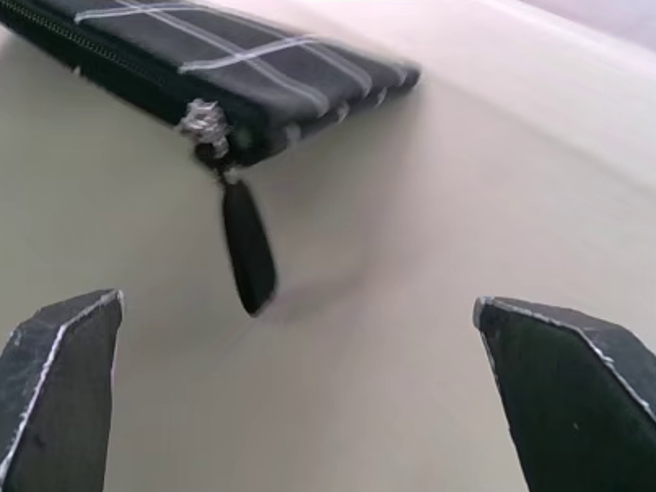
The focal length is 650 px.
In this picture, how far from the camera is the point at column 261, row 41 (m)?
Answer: That's 0.206 m.
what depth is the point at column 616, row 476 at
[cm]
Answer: It's roughly 7.0 cm from the lens.
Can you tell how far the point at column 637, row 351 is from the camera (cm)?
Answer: Roughly 7.7 cm from the viewpoint.
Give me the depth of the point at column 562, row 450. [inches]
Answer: It's about 3.1 in away.
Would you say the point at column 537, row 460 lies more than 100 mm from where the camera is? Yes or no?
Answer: No
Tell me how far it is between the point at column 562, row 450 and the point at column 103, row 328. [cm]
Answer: I get 6.0 cm.
